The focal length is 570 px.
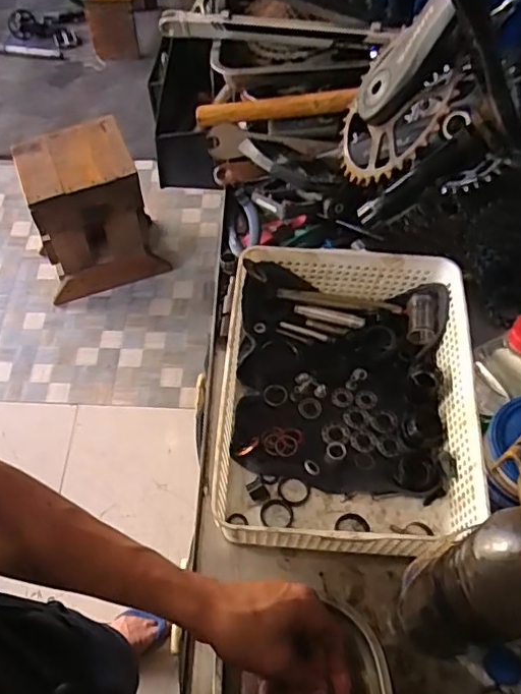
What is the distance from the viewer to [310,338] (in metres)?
0.698

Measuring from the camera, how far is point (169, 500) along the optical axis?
4.886ft

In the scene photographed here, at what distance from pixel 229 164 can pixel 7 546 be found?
1.971ft

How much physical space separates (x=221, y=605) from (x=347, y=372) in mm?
331

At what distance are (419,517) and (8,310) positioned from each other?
5.119 ft

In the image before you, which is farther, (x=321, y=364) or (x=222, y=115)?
(x=222, y=115)

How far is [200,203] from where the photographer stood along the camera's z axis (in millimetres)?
2044

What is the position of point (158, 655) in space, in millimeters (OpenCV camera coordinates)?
(-232, 703, 1201)

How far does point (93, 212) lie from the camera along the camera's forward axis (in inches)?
62.08

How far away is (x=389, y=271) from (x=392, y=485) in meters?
0.247

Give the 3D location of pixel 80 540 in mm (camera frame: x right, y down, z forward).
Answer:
(-136, 147, 405)

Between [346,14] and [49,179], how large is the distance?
1037mm

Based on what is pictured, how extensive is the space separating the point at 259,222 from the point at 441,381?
1.119 ft

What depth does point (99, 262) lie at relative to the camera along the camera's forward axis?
176.3 cm

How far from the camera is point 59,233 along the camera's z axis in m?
1.583

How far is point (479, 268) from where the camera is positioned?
2.417ft

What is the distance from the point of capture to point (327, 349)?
2.260 ft

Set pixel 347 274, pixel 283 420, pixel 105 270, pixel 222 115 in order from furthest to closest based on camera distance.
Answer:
pixel 105 270 > pixel 222 115 > pixel 347 274 > pixel 283 420

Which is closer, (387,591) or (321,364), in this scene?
(387,591)

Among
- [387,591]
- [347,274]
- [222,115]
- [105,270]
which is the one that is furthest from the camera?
[105,270]

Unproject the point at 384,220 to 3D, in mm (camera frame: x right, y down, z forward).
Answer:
(110, -112, 563)

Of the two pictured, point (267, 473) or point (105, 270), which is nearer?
point (267, 473)

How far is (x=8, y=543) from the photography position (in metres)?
0.389
